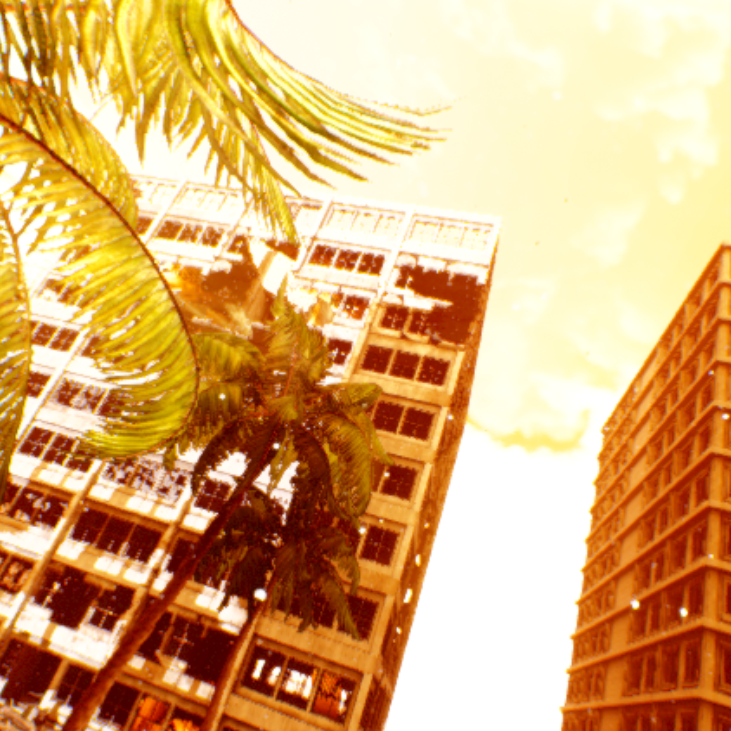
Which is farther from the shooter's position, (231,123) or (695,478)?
(695,478)

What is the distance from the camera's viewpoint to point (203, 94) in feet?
5.73

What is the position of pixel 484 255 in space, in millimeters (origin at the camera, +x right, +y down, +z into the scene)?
(6243, -5744, 31125)

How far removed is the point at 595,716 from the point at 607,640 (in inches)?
199

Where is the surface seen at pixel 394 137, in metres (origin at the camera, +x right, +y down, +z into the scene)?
(0.08, -0.70, 1.82)

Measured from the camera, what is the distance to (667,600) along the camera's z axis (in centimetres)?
3016

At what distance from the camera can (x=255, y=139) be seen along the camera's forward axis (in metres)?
4.29

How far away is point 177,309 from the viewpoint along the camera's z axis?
4154mm

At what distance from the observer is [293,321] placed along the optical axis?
440 inches

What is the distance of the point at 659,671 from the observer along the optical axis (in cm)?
2817

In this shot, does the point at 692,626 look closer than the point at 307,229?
Yes

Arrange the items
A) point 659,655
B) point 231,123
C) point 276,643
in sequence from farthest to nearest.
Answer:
point 659,655, point 276,643, point 231,123

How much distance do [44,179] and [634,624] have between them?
1550 inches

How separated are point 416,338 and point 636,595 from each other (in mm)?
22662

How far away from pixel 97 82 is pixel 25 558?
25.5m

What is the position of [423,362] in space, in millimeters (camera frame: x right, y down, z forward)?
(2754, -13, 27728)

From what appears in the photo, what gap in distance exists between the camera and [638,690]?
30.4 metres

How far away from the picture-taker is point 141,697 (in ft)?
64.7

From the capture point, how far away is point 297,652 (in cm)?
2036

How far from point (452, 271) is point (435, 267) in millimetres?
954

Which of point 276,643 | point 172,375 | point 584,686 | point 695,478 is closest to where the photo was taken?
point 172,375

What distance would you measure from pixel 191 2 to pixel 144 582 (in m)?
24.1

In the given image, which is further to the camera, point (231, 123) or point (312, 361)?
point (312, 361)
